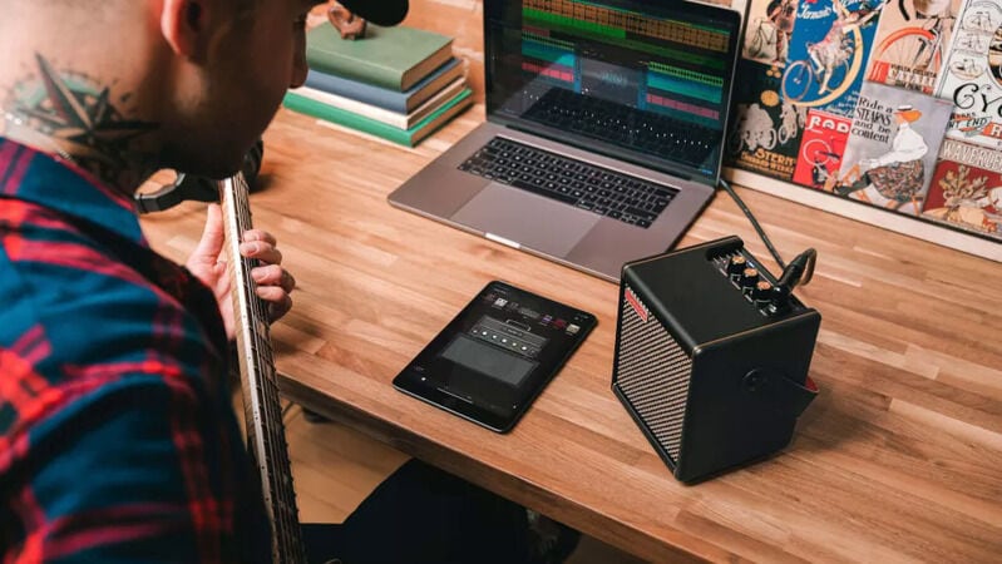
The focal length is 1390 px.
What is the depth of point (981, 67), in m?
1.672
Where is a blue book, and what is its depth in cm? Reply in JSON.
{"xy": [384, 93], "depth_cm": 195.3}
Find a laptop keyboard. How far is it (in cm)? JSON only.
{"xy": [569, 182], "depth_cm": 185.7}
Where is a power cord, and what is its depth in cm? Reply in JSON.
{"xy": [790, 270], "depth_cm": 149.1}
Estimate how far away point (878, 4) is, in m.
1.701
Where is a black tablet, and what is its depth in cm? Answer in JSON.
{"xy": [497, 356], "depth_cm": 161.1}
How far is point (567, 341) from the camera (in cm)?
162.2
